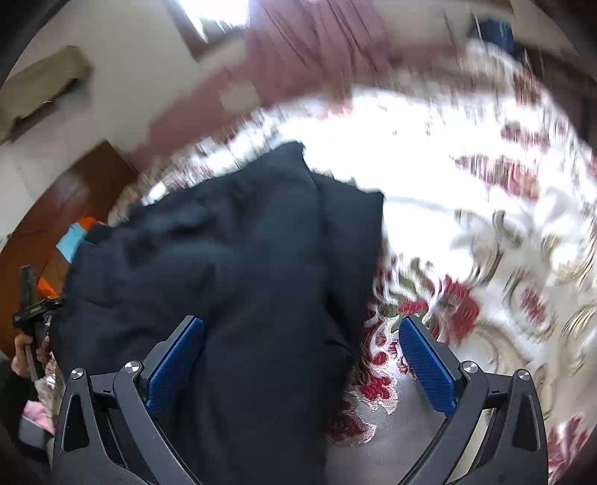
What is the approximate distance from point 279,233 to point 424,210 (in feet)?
0.341

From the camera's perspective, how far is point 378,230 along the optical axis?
0.126 m

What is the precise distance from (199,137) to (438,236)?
1340 millimetres

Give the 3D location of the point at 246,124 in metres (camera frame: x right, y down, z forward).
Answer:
(-0.203, -0.479, 0.754)

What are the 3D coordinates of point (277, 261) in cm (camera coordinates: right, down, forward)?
(-1.1, 0.5, 11.4)

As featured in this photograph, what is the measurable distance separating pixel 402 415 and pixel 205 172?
1.940 ft

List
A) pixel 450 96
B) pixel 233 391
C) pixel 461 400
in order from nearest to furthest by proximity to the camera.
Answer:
pixel 461 400 < pixel 233 391 < pixel 450 96

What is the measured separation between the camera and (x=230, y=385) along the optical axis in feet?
0.268

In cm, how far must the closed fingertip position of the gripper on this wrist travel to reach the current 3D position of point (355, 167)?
15.5

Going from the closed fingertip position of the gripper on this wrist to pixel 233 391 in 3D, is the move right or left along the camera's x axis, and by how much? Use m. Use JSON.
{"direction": "left", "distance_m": 0.029}

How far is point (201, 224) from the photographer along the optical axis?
152 millimetres

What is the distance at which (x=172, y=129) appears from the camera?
106.1cm

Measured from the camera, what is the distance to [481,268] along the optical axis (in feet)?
0.347

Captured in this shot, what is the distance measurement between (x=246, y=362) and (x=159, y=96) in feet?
4.773

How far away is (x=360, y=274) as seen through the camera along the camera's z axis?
11.3 cm

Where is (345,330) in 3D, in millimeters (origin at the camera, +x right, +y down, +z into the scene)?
(21, 37, 101)

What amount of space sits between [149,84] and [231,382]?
1.507m

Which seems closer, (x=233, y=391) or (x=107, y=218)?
(x=233, y=391)

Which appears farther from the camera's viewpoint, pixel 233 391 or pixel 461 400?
pixel 233 391

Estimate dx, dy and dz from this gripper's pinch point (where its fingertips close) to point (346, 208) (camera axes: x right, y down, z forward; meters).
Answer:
(0.026, -0.062, 0.002)

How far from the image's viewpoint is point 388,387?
0.296ft

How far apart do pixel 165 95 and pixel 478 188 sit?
56.71 inches

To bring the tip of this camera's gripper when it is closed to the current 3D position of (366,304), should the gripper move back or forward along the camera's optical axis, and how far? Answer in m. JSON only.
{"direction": "back", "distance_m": 0.021}

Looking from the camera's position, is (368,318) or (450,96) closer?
(368,318)

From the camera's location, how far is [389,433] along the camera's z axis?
7.5 cm

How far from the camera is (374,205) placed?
0.445 feet

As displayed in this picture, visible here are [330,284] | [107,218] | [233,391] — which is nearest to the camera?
[233,391]
